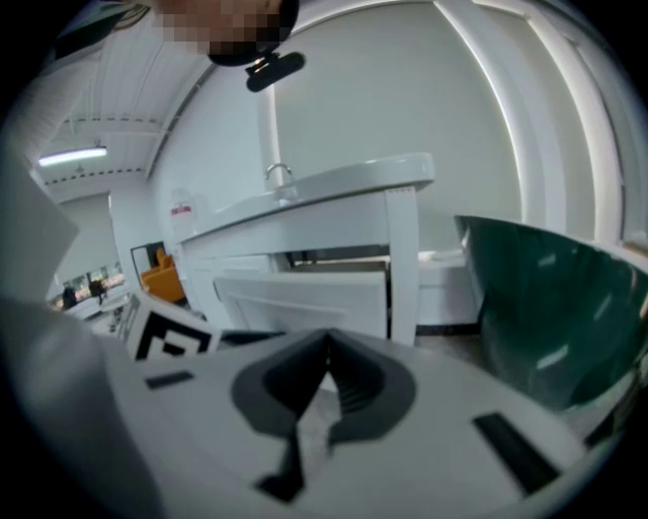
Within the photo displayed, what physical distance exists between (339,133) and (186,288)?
191.7 centimetres

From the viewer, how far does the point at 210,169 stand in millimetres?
1070

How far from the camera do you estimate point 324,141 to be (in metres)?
0.816

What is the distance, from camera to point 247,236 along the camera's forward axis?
380 millimetres

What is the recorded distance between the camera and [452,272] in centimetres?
58.6

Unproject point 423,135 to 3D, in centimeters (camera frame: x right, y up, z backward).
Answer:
(51.7, 64.3, -60.1)

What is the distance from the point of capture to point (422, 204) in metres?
0.719

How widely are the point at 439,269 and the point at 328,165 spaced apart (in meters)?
0.837

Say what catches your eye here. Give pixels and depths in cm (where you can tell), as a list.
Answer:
- faucet (287, 168): 70.3 cm
- drawer (303, 299)

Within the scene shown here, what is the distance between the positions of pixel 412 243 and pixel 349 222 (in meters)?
0.116

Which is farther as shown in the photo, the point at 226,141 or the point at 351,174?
the point at 226,141

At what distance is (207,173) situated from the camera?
1101mm

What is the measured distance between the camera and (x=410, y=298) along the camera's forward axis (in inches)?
10.38

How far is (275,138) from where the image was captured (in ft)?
3.018

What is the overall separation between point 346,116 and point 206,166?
51.41 inches

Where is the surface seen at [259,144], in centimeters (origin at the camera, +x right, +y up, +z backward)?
(-43.2, 72.1, -80.8)

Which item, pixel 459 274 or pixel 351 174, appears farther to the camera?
pixel 459 274

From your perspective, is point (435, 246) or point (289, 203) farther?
point (435, 246)
